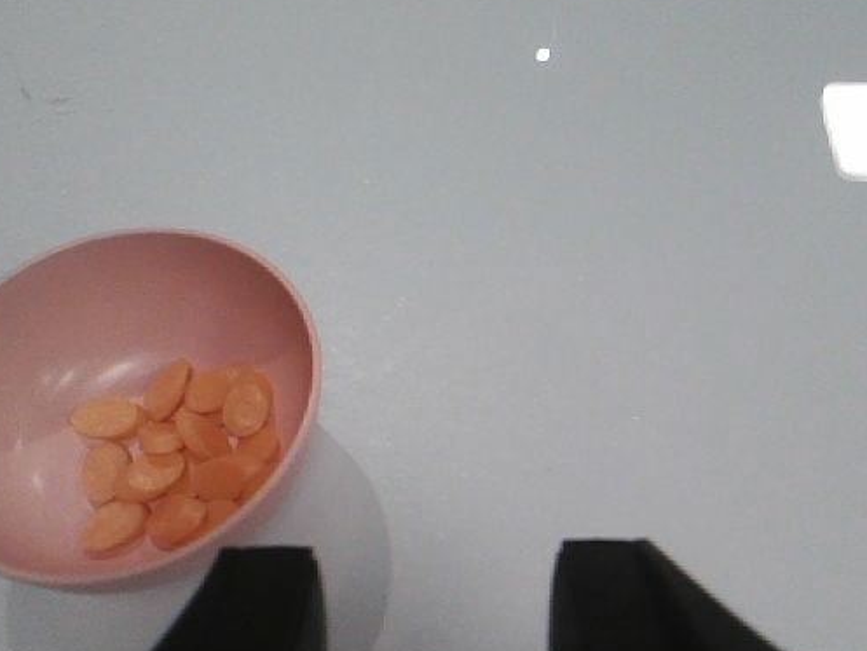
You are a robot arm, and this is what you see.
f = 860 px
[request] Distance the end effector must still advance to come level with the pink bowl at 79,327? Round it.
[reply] approx. 9 inches
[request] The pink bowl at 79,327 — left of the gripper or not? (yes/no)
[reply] yes
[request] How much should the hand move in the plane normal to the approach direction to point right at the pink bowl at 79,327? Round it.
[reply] left: 5 inches, down: 1 inch
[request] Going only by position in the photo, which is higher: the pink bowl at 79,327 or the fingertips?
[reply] the pink bowl at 79,327
